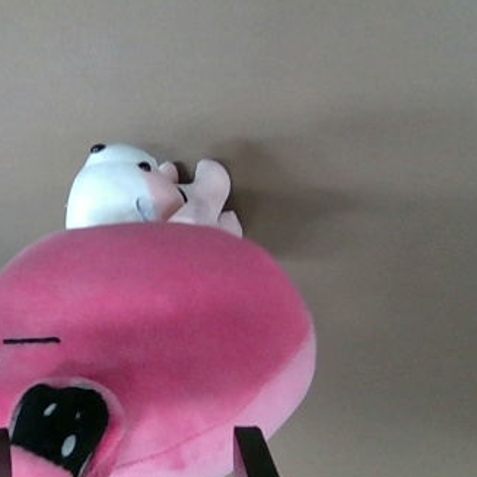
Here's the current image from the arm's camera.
1. Teleop check — nudging the hand 0.06m forward, would it still be short of the toy @ (123, 343)? Reply YES or NO.
NO
2. Before grasping, in my camera's picture, do I need to go up or down to point straight at the toy @ (123, 343)?
That's a move up.
